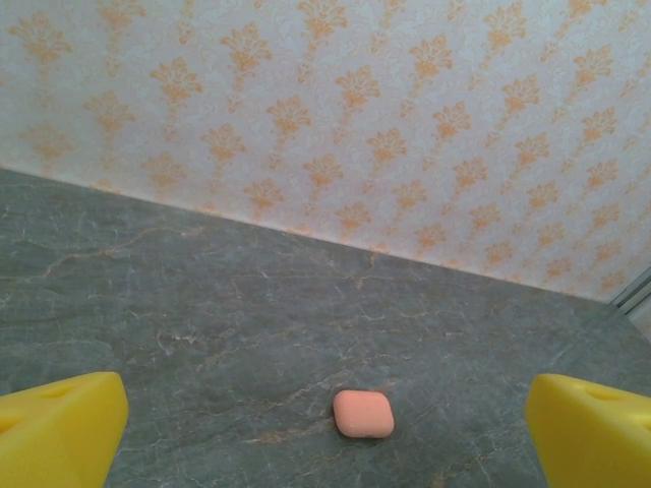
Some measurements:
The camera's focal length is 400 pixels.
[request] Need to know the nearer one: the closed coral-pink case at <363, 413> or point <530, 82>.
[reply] closed coral-pink case at <363, 413>
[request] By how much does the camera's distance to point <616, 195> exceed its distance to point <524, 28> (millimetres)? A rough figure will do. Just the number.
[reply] 178
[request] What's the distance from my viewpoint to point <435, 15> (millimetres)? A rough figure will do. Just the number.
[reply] 466
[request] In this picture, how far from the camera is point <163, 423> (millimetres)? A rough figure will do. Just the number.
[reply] 331
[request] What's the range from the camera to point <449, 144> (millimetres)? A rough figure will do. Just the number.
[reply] 572
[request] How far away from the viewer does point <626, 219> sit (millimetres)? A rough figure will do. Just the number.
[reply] 698
